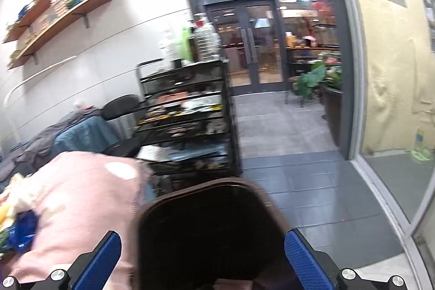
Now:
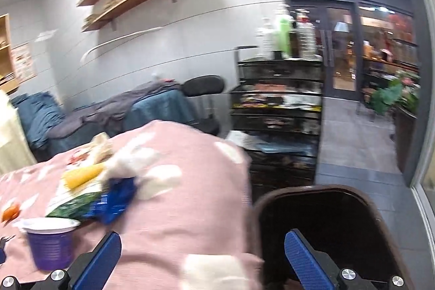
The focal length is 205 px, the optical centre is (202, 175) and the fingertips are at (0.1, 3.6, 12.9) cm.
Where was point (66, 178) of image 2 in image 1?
out of view
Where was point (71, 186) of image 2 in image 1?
out of view
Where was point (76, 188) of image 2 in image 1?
out of view
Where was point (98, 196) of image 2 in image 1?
[10, 229]
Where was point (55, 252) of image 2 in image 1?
out of view
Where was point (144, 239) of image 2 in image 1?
[33, 258]
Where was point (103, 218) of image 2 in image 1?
[16, 247]
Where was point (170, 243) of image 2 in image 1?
[49, 258]
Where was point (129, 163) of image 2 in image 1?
[24, 198]
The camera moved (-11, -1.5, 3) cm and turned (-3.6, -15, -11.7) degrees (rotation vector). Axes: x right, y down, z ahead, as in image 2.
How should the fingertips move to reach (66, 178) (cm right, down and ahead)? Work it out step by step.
In image 1: out of view, so can't triangulate
Depth by eye ~ 27.3 cm
Right of the camera ~ -21.7 cm
Down from the camera ~ 0.5 cm
Offset = (right, down, depth) - fingertips = (-21.7, 0.5, 27.3) - (0.1, 3.6, 12.9) = (-21.8, -3.1, 14.4) cm
Between the fingers? no
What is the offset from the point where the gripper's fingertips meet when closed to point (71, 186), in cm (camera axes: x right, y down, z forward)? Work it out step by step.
In image 1: out of view, so can't triangulate
Depth by eye ~ 27.4 cm
Right of the camera ~ -20.8 cm
Down from the camera ~ 1.7 cm
Offset = (right, down, depth) - fingertips = (-20.8, 1.7, 27.4) - (0.1, 3.6, 12.9) = (-20.9, -1.9, 14.5) cm
Between the fingers? no
